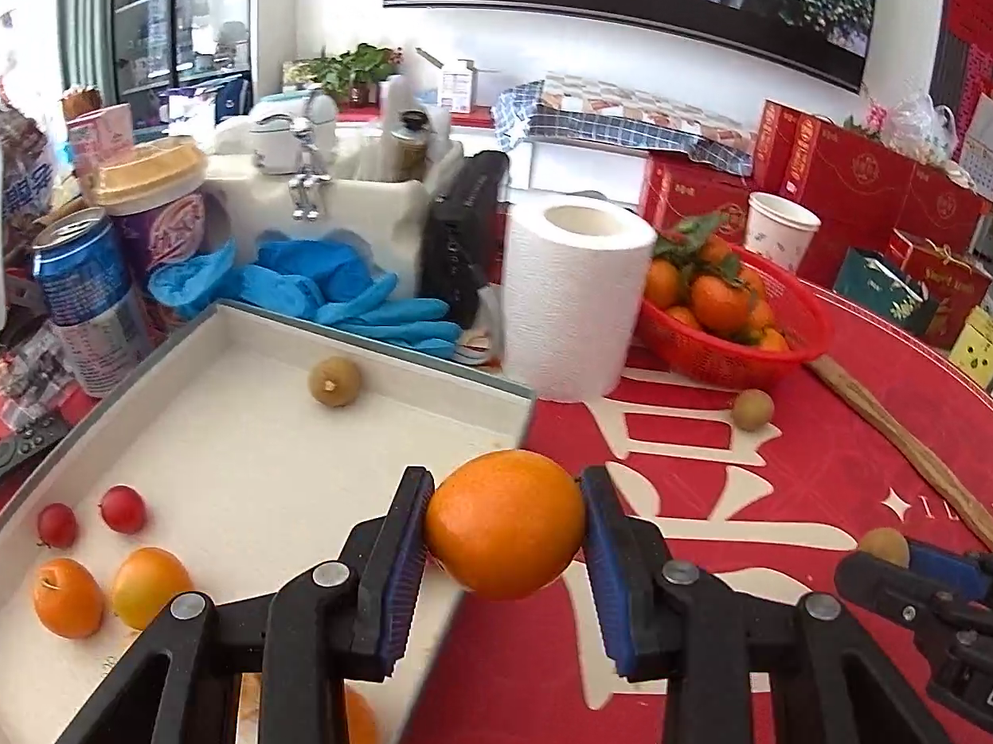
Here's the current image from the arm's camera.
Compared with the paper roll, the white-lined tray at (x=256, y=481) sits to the left in the photo.
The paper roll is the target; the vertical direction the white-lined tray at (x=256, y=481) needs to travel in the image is up.
